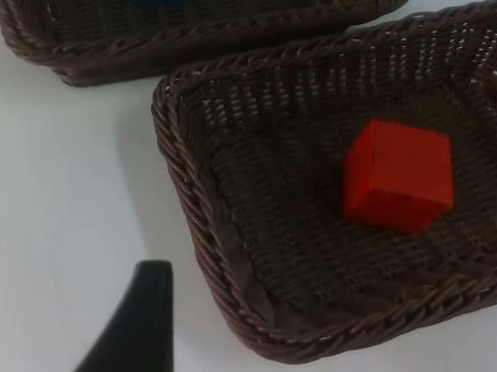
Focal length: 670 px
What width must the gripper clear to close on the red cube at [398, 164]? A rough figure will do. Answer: 0.07 m.
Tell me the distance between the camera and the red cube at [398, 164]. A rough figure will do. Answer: 0.40 m.
